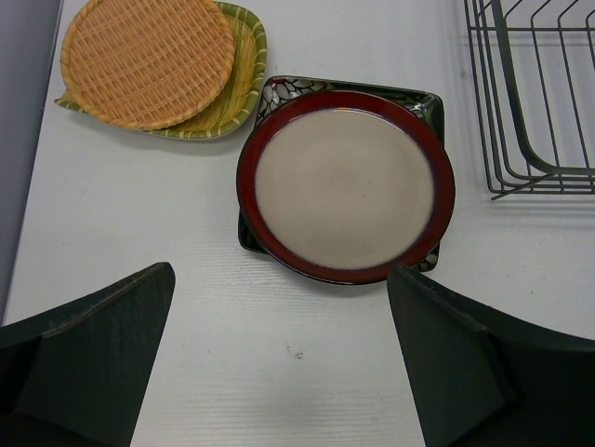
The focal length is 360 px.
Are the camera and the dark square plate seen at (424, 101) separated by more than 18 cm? Yes.
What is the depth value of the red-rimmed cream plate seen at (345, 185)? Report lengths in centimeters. 35.2 cm.
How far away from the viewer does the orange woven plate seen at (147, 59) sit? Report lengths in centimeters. 38.3 cm.
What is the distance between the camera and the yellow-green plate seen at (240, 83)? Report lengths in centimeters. 38.9 cm.
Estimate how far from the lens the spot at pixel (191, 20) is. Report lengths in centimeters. 38.6 cm.
